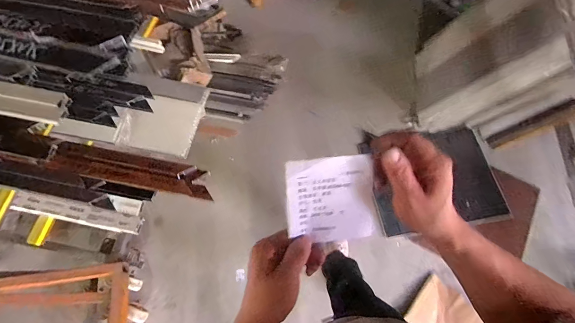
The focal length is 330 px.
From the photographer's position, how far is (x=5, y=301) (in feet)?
4.769

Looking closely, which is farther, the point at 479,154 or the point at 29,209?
the point at 479,154

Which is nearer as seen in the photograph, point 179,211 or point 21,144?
point 21,144

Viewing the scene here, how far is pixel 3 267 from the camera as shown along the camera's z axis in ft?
5.129

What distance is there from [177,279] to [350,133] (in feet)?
3.808

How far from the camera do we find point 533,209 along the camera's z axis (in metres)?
1.648

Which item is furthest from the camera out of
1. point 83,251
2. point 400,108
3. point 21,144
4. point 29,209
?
point 400,108

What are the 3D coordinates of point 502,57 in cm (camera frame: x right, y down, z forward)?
(101.7, -49.4, 156.7)

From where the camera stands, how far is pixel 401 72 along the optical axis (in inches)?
81.35

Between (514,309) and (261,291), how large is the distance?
0.980 ft

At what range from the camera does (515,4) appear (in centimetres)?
148.2

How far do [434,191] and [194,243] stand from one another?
1.419 meters

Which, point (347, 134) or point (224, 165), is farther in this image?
point (347, 134)

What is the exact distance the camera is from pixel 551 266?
161.2 cm

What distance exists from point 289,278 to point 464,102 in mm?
1797

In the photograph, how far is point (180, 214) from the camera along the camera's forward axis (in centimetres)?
160.2

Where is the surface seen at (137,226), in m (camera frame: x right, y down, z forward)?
(-0.450, 0.195, 0.997)

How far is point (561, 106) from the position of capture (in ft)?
4.940

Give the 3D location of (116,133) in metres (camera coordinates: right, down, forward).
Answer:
(-0.572, -0.093, 1.113)

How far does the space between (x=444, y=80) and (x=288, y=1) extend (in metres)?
1.287

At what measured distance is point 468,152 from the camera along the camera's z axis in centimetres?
176.2

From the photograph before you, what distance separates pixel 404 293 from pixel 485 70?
117.0 cm

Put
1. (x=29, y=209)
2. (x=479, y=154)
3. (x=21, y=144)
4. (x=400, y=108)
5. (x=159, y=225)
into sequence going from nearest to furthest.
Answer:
(x=21, y=144) → (x=29, y=209) → (x=159, y=225) → (x=479, y=154) → (x=400, y=108)
